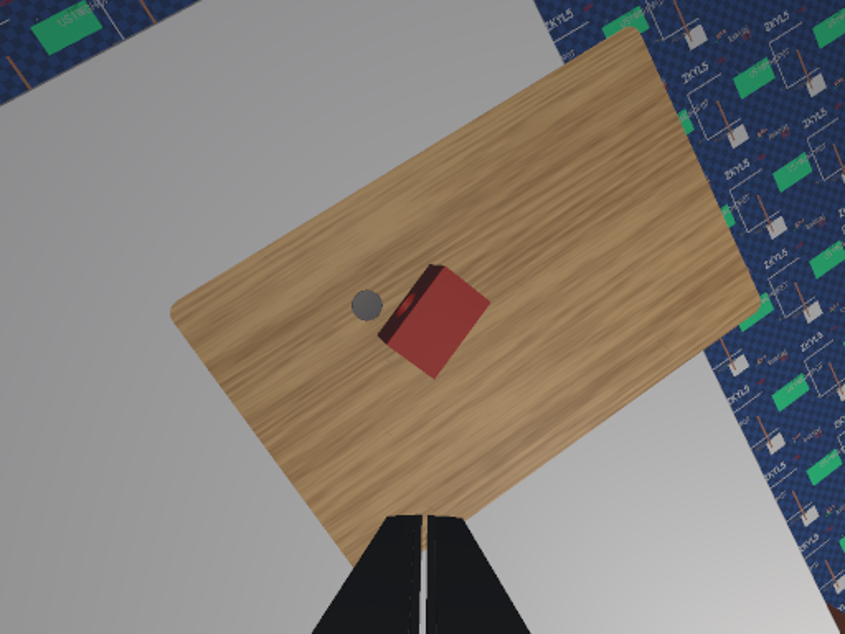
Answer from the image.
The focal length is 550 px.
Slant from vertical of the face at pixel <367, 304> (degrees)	90°
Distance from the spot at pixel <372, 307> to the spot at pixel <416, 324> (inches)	2.0 inches
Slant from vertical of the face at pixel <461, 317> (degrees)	90°
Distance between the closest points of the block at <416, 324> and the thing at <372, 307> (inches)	0.3 inches
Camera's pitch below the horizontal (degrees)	76°
